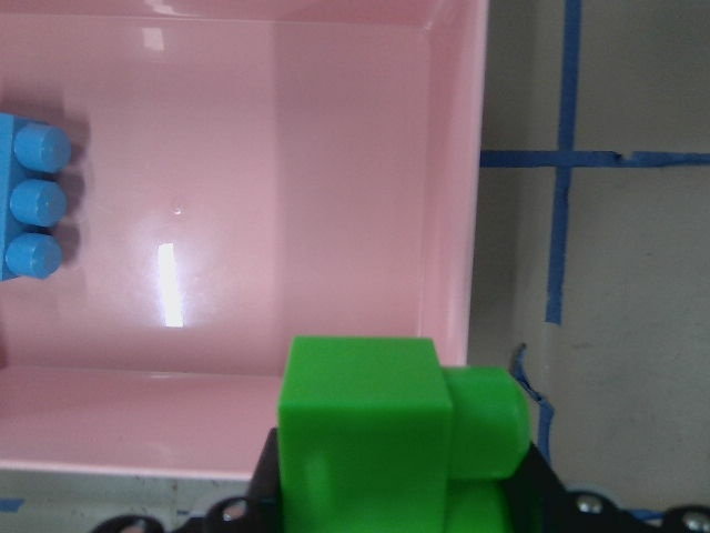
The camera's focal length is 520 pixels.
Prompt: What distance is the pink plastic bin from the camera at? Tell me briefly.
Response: It's 31.8 cm away.

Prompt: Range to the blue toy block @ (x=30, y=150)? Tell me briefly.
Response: 29.3 cm from the camera.

